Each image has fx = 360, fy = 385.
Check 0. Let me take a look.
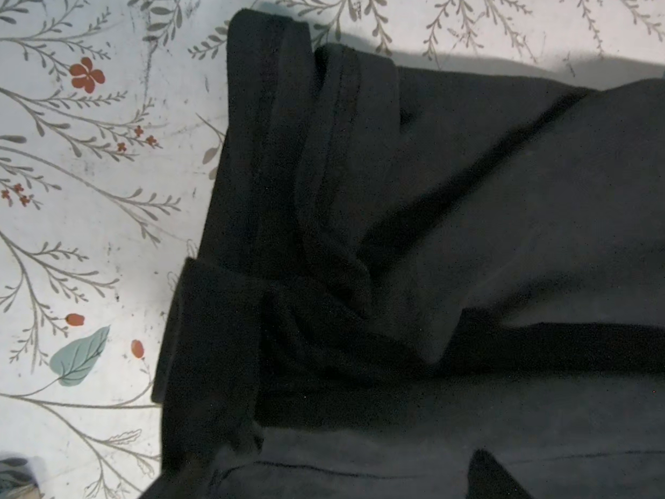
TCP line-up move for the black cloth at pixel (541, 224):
Right by 86 millimeters and up by 36 millimeters
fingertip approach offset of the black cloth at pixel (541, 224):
75 millimeters
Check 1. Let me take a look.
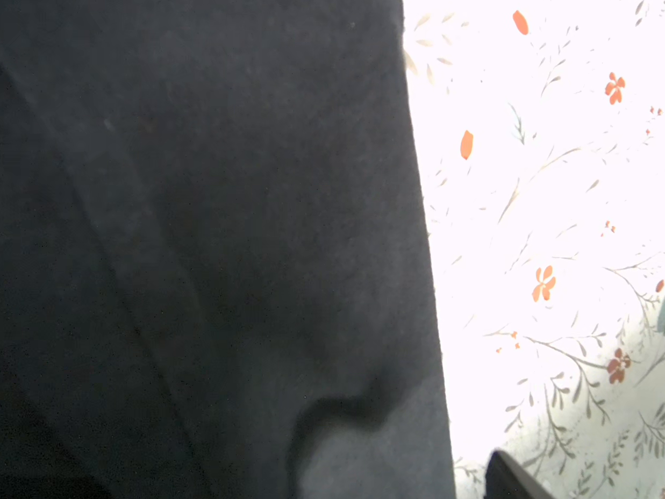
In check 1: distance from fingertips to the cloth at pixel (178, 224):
70 millimeters
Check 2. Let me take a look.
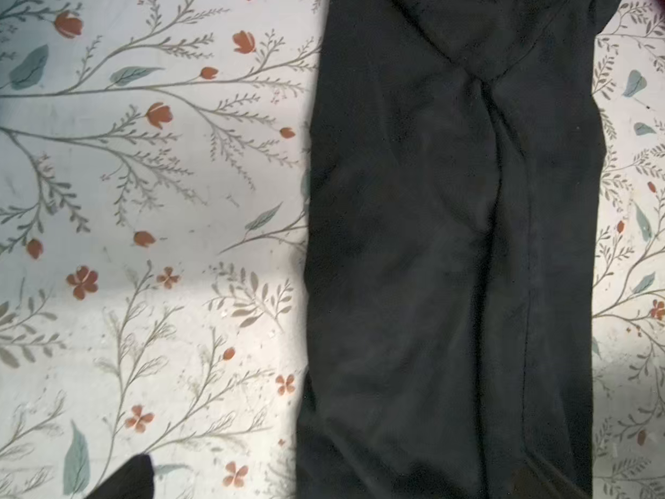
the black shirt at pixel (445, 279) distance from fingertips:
164 millimeters
